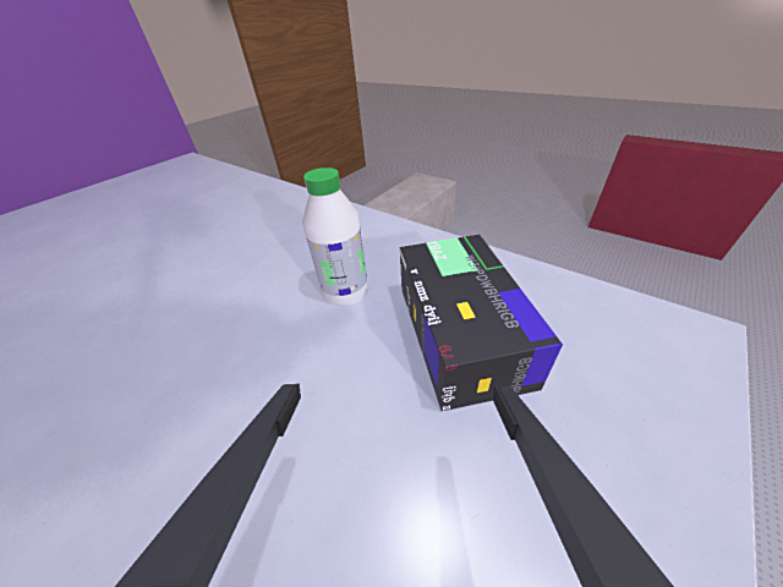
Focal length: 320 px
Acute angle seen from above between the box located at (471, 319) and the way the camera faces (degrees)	8 degrees
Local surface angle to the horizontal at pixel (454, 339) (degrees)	0 degrees
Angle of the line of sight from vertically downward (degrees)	48 degrees
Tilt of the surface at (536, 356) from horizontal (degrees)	90 degrees
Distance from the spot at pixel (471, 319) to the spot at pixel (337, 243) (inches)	6 in
